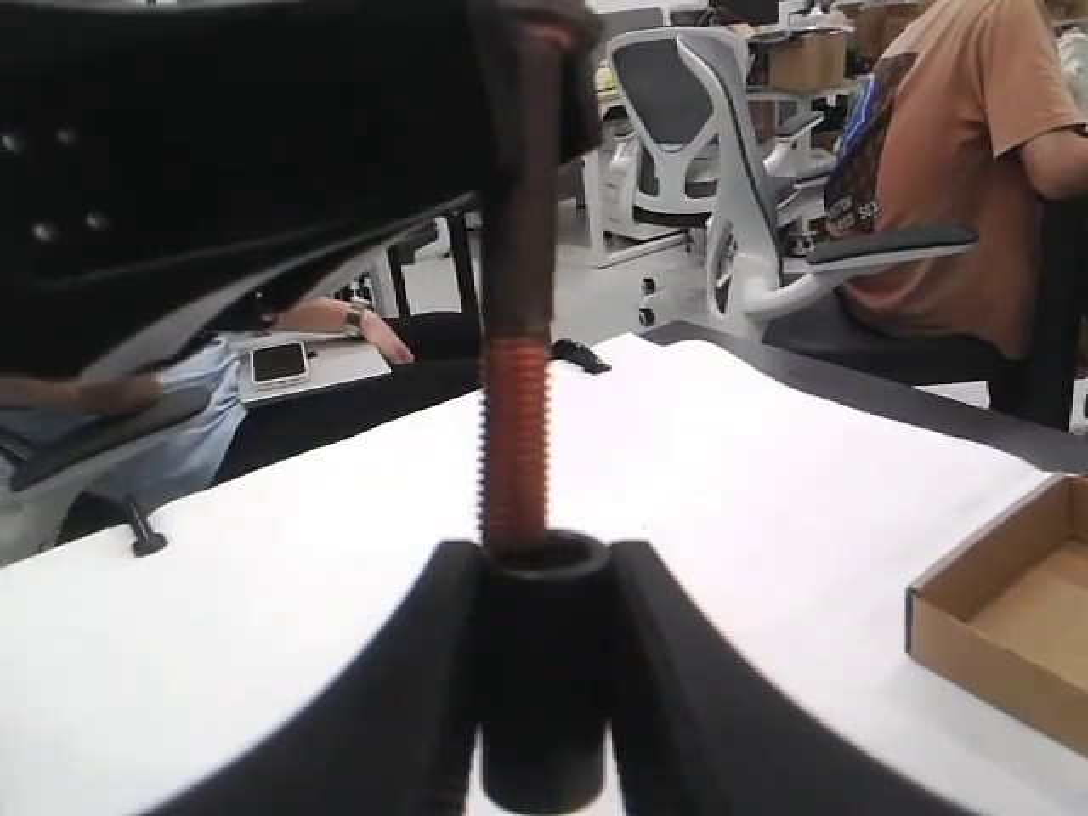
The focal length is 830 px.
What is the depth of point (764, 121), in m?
3.427
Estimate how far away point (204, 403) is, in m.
1.065
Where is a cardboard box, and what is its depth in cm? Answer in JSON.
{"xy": [810, 63], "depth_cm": 323.6}
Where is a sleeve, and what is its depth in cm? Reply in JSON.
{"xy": [1029, 102], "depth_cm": 129.2}
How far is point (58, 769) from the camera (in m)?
0.408
